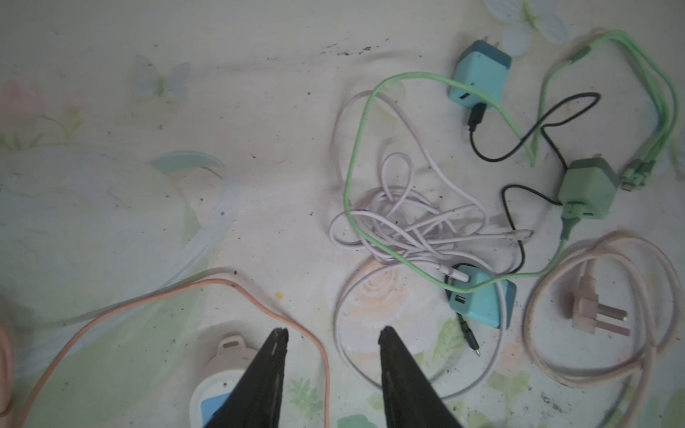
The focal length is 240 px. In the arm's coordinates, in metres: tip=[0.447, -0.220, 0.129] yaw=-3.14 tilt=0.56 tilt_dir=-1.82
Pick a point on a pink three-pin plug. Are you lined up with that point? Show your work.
Pink three-pin plug: pixel (593, 311)
Going straight down, the gripper lands at: (310, 280)
Error right in the image ≈ 0.263 m
Error up in the image ≈ -0.031 m
Image right, in the arm's axes = (cos(yaw), sin(yaw)) = (cos(-3.14), sin(-3.14)) = (-1.000, -0.002)
Image up, in the arm's axes = (-sin(yaw), cos(yaw)) = (0.002, -1.000)
Move = error right × image right + error up × image up = 0.263 × (-1.000, -0.002) + (-0.031) × (0.002, -1.000) = (-0.263, 0.030) m
Target = tip + move = (0.447, -0.220) + (-0.263, 0.030) = (0.184, -0.190) m
Distance to move = √((-0.263)² + 0.030²) = 0.265 m
Lined up (within 0.02 m)? 0.265 ≥ 0.02, so no
